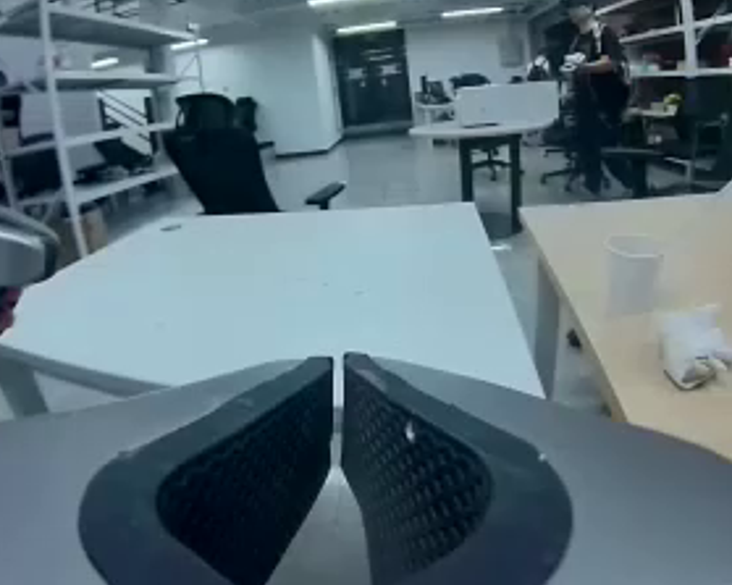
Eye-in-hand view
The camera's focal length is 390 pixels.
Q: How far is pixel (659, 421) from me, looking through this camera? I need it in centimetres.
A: about 27.7 centimetres
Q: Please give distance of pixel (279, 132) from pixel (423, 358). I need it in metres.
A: about 5.277 metres
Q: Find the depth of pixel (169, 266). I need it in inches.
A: about 25.5 inches
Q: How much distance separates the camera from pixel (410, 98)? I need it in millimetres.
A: about 4926 millimetres
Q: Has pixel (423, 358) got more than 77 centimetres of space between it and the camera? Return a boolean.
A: false
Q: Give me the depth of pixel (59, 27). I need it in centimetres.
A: about 179.6 centimetres
